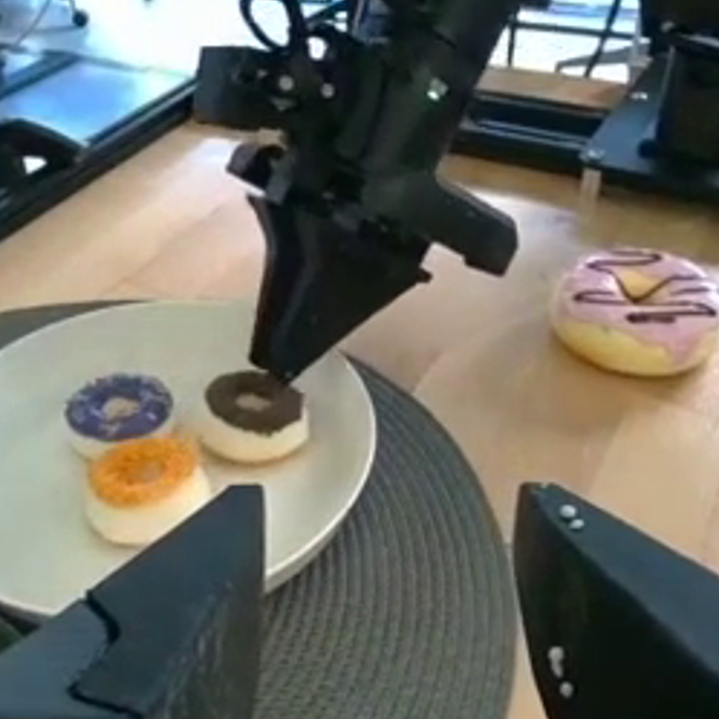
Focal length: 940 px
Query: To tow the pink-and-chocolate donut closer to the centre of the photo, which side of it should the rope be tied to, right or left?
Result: Left.
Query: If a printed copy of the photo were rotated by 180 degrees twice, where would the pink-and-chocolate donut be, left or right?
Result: Right.
